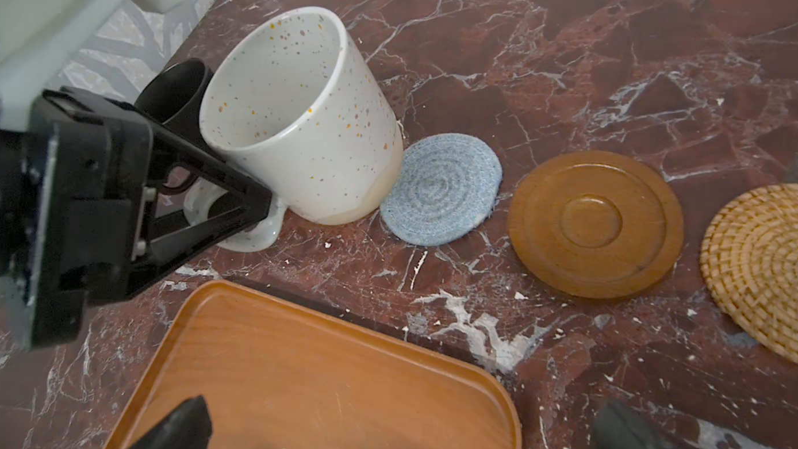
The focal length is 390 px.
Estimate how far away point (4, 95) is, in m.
0.112
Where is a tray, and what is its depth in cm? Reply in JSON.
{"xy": [362, 428], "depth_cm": 26.3}
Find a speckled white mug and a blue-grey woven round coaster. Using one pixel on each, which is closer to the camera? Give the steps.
Speckled white mug: pixel (332, 165), depth ≈ 19.6 cm
Blue-grey woven round coaster: pixel (438, 203), depth ≈ 32.7 cm
Compare the depths: 19.6 < 32.7
Closer to the camera: speckled white mug
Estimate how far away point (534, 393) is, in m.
0.240
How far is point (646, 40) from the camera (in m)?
0.343
